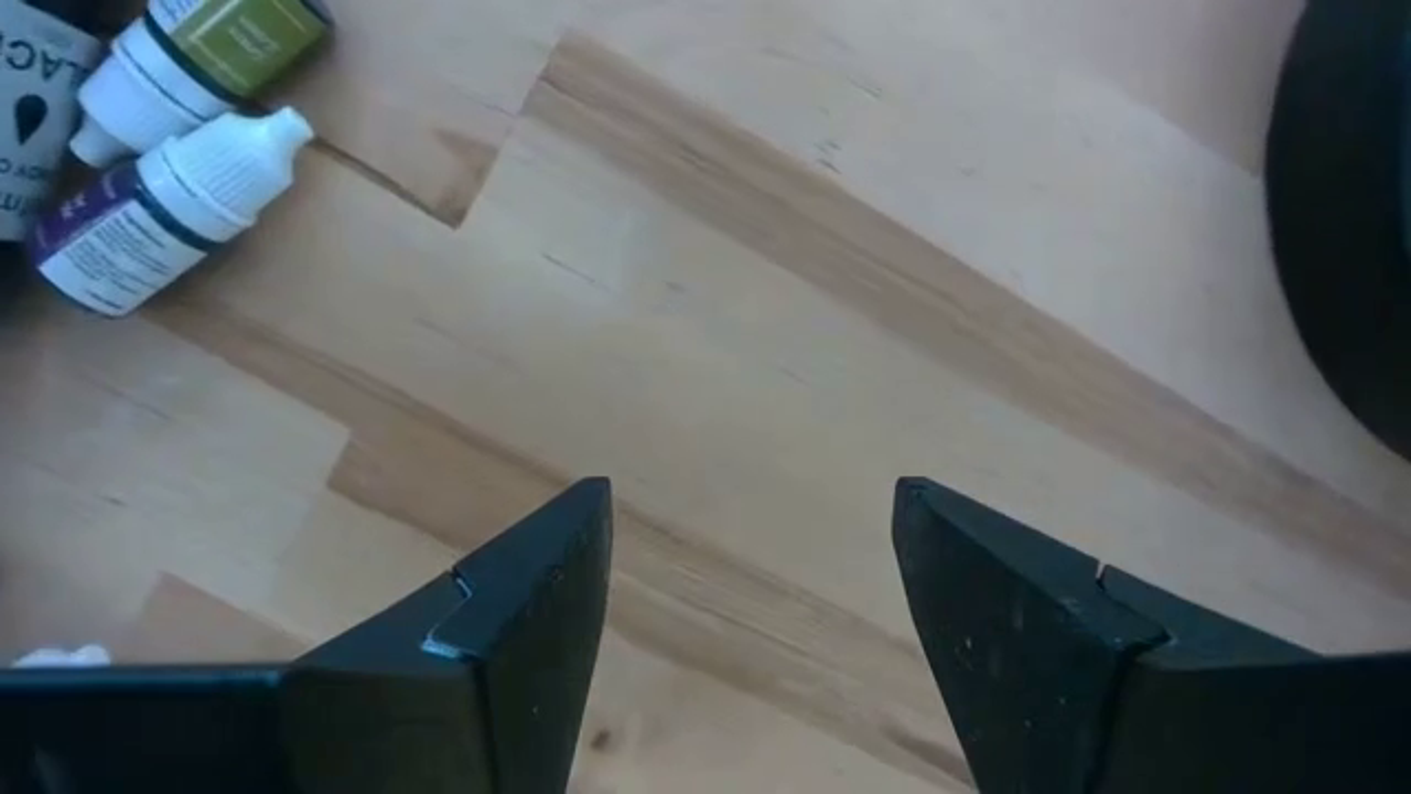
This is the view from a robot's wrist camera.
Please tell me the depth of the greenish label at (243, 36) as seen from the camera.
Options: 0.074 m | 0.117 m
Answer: 0.117 m
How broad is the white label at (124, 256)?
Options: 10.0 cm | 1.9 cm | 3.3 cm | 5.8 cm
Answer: 1.9 cm
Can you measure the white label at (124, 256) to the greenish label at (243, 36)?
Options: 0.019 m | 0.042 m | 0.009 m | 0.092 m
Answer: 0.042 m
